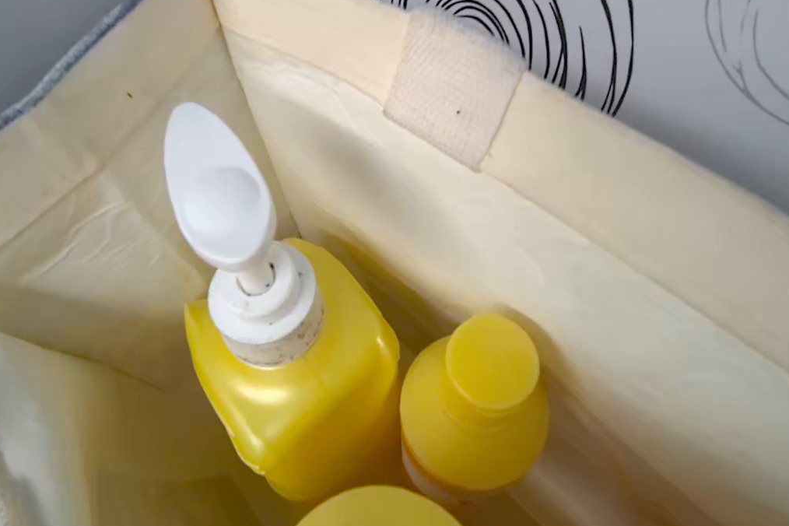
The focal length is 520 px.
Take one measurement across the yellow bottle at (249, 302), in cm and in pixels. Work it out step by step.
True span ≈ 6.0 cm
Endpoints: (187, 336), (333, 257)
Span in the image = √((333 − 187)² + (336 − 257)²) = 166 px
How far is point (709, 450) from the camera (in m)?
0.157
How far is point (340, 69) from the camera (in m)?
0.186
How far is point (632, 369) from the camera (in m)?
0.163
